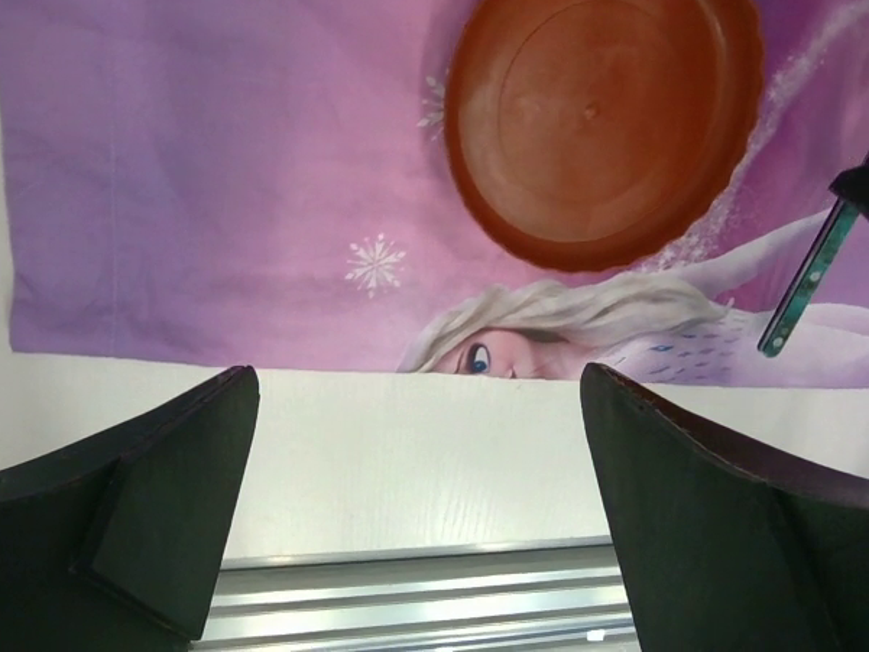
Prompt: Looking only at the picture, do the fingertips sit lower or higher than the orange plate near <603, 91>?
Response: Lower.

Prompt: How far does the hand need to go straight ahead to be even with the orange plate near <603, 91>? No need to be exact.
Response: 0.20 metres.

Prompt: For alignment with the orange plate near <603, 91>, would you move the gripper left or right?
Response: Right.

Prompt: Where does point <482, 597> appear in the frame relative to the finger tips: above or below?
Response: Below.

